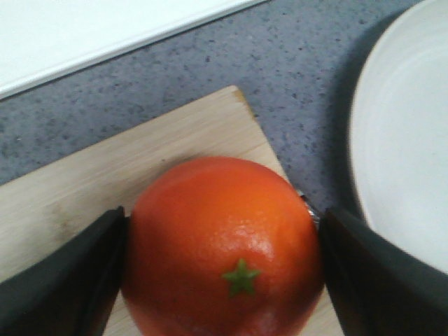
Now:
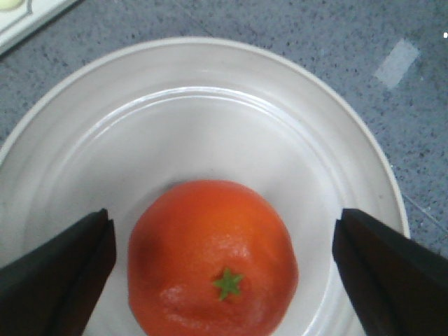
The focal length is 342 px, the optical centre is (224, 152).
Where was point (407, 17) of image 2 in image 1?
out of view
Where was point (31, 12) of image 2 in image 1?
out of view
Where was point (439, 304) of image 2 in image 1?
on the gripper
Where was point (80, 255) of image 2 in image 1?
on the gripper
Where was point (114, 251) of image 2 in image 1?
on the gripper
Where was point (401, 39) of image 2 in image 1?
out of view
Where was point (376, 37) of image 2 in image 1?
out of view
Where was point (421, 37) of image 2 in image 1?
out of view
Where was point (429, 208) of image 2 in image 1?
out of view
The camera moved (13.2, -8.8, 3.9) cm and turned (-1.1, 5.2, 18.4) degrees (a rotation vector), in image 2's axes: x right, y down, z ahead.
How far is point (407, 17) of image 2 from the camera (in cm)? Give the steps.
Same point in image 1: out of view, so can't triangulate
Depth ~ 24.5 cm
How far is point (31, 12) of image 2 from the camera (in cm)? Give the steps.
Same point in image 1: out of view, so can't triangulate
Depth ~ 18.7 cm
